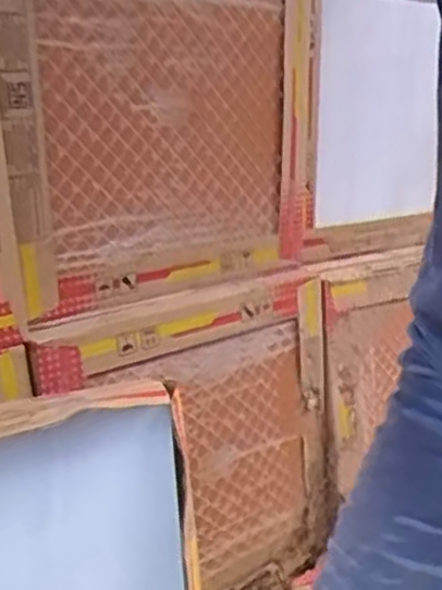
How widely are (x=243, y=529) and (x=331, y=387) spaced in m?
0.286

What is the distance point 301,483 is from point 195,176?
56.2 centimetres

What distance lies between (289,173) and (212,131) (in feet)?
0.583

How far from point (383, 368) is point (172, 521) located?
59.0 cm

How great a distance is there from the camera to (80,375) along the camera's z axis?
3.268 ft

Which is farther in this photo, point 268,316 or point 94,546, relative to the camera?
point 268,316

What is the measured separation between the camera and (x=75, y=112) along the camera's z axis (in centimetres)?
97.9

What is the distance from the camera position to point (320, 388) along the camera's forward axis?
1.322 metres

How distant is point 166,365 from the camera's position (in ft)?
3.590

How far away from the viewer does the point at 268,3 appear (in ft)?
3.731

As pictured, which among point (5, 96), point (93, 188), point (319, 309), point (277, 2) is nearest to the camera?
point (5, 96)

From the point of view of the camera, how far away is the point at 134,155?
1047mm

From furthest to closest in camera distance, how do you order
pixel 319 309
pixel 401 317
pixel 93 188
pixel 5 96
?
1. pixel 401 317
2. pixel 319 309
3. pixel 93 188
4. pixel 5 96

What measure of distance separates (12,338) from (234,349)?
0.352m

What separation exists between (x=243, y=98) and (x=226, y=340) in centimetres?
35.6

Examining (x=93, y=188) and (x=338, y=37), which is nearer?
(x=93, y=188)

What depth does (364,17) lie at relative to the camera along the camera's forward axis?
1362 mm

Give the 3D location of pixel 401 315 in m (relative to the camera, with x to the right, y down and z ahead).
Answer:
(0.343, 0.039, 1.463)

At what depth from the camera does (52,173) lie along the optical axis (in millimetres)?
975

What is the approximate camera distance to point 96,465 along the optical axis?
2.982 feet

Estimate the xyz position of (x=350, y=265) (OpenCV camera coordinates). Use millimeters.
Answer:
(235, -53, 1407)

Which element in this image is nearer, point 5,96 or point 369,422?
point 5,96

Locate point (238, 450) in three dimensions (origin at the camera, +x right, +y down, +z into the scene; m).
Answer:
(0.028, 0.246, 1.217)
